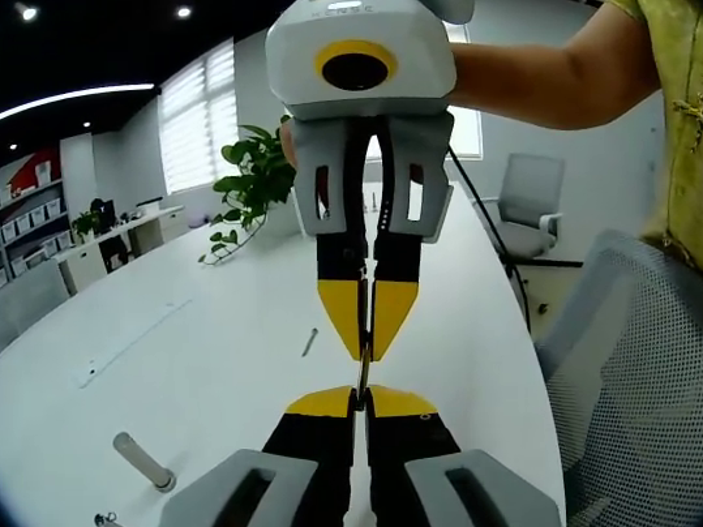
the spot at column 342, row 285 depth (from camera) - 132 millimeters.
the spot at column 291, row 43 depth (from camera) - 65 millimeters.
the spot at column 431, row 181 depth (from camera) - 119 millimeters.
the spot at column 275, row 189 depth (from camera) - 703 millimeters.
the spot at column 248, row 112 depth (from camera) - 2451 millimeters.
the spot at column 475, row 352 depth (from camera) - 271 millimeters.
